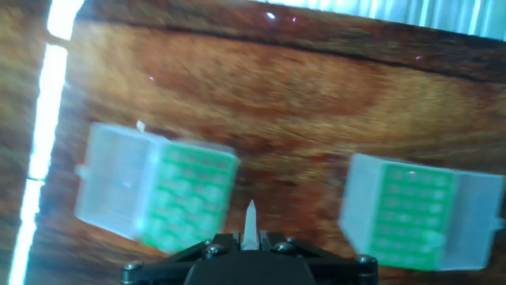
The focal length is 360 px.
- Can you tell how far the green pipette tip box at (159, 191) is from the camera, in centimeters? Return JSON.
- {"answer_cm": 41.2}
